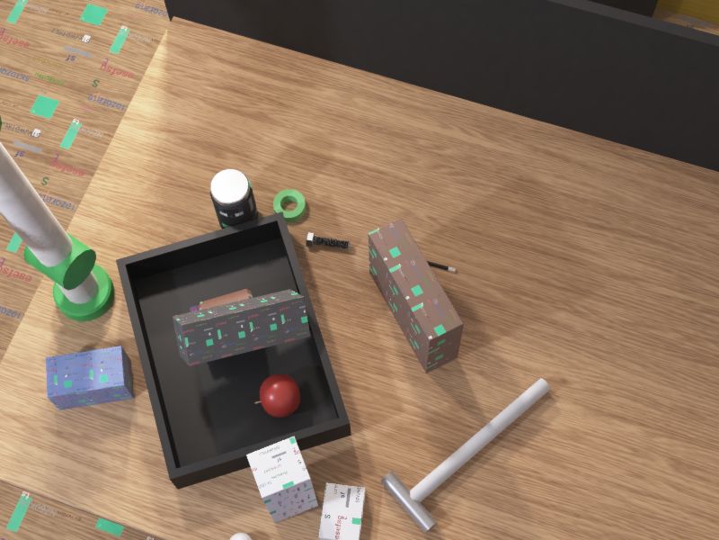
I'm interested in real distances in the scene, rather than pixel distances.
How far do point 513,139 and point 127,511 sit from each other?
3.158 ft

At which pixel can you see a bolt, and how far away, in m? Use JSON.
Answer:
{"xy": [325, 241], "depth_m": 1.972}

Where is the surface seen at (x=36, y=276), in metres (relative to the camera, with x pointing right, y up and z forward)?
(-0.826, -0.017, 2.818)

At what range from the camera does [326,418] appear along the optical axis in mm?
1858

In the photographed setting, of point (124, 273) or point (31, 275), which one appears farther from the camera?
point (31, 275)

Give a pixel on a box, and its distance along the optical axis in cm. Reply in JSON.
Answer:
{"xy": [414, 295], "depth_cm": 176.6}

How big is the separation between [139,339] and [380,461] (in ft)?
1.478

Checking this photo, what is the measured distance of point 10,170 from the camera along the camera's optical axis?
1.498 meters

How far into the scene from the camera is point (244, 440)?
184.6 centimetres

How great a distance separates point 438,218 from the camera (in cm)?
200.4

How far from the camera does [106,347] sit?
1.920 meters

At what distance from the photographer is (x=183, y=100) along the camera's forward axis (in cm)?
211.5

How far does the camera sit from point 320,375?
1.888 metres

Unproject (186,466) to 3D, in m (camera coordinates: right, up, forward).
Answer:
(-0.276, -0.313, 1.758)

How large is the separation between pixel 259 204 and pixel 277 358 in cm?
30.1

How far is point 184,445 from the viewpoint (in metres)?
1.845

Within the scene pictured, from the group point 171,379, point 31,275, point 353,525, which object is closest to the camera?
point 353,525

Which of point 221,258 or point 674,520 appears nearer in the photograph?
point 674,520

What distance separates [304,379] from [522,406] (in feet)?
1.221
